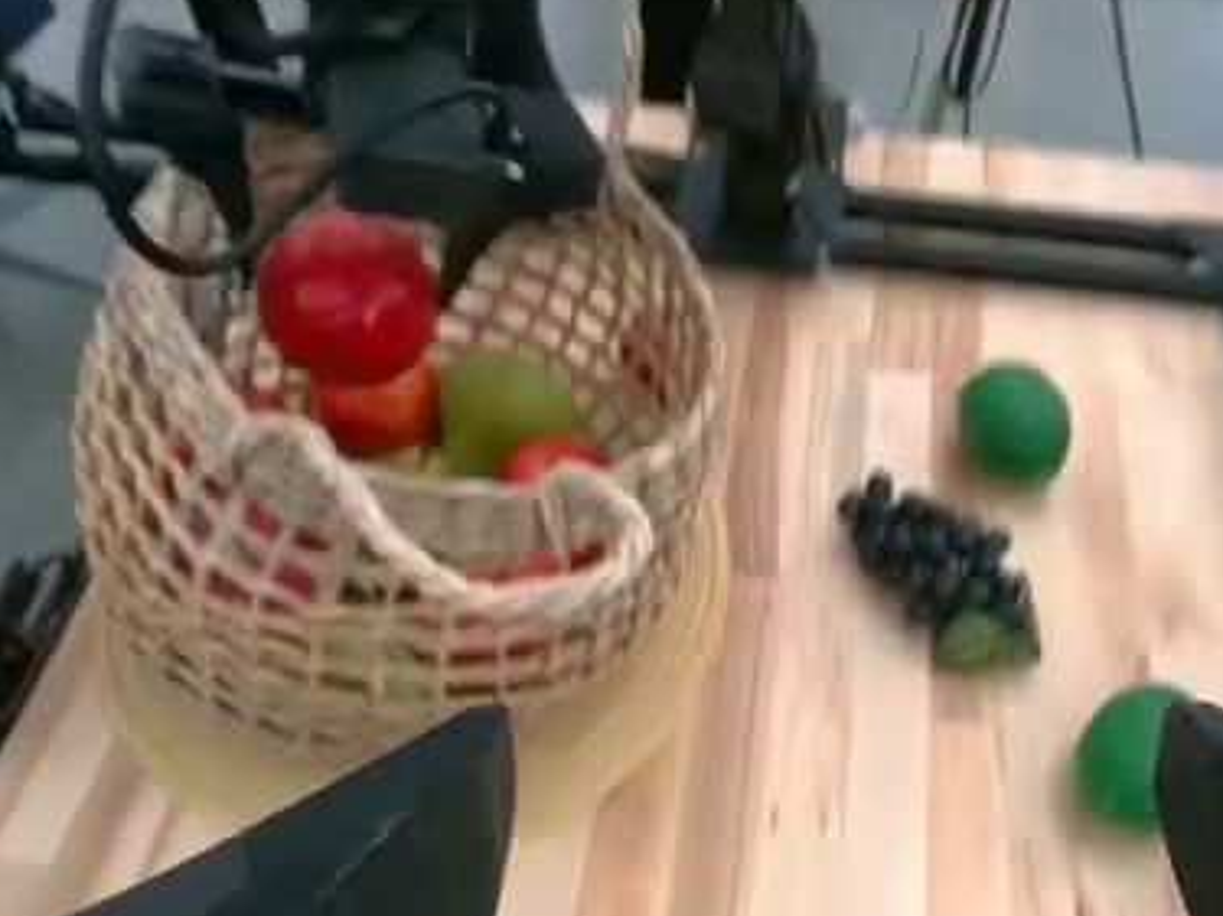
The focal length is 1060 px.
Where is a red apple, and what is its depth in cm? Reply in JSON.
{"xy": [347, 295], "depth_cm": 47.2}
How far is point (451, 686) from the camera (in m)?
0.486
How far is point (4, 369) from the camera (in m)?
1.791
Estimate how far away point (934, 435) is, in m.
0.718
